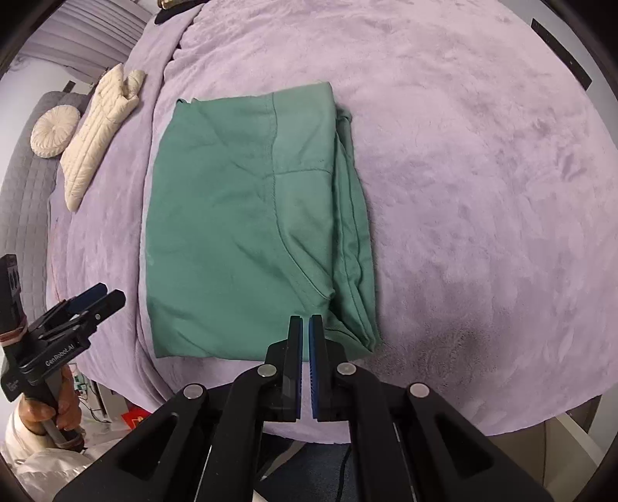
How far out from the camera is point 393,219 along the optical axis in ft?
0.62

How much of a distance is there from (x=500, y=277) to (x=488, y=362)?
72 mm

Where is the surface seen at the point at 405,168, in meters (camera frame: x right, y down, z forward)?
(0.093, -0.087, 0.189)

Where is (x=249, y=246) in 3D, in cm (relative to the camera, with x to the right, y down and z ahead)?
(-4.5, -1.5, 19.6)

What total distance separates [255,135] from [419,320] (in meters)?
0.23

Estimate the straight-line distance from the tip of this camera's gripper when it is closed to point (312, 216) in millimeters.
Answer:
81

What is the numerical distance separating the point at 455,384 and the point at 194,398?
194 mm

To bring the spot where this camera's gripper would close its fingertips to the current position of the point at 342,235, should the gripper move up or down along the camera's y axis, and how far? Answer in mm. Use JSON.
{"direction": "up", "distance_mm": 58}

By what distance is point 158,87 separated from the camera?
1.270 ft

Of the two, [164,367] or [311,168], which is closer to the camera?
[311,168]

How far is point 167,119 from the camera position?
1.199ft

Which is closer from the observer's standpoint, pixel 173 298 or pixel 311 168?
pixel 311 168

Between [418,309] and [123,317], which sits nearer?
[418,309]

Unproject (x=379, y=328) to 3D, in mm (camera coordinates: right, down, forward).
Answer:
(64, 53, 185)

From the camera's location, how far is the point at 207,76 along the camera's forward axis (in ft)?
1.04

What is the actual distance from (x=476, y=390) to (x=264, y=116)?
0.34 meters

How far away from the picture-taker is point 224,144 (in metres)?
0.22

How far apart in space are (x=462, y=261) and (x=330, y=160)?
0.444ft

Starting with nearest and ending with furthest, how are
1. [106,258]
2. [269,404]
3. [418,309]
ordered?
[269,404]
[418,309]
[106,258]

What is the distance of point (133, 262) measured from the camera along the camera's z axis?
1.125 ft

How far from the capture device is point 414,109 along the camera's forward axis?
0.622ft

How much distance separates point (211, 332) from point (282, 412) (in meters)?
0.15

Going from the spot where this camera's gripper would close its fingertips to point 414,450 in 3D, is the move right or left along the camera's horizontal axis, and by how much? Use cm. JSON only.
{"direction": "right", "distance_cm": 3.0}

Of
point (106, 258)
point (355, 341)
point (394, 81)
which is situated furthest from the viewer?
point (106, 258)

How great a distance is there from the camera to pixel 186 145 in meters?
0.24

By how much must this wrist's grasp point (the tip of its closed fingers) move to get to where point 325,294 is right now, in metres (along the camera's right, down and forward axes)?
(0.013, -0.019, 0.011)

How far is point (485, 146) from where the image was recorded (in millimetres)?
154
